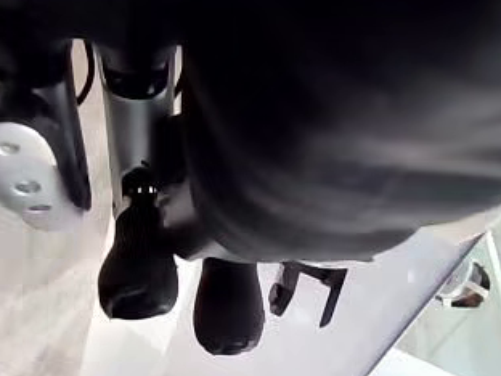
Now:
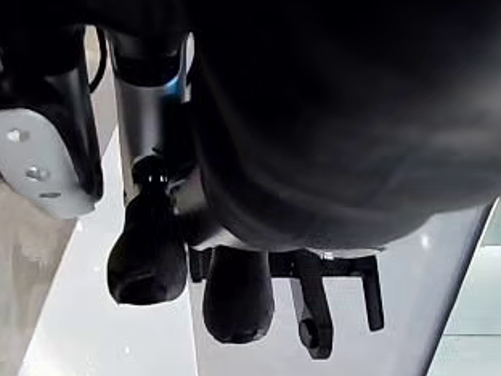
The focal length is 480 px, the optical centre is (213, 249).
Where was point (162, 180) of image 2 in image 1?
moved
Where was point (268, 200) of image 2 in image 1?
on the gripper
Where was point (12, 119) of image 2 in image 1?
moved
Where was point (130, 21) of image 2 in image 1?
on the gripper
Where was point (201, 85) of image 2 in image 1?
on the gripper
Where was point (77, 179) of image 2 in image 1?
on the gripper
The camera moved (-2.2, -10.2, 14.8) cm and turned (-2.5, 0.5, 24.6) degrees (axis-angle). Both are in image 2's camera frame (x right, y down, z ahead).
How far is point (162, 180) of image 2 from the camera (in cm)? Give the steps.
In image 1: it moved, so can't triangulate
Estimated depth ≈ 11.4 cm
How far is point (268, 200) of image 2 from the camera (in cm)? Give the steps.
In image 1: it moves with the camera, so can't triangulate
Estimated depth ≈ 6.9 cm
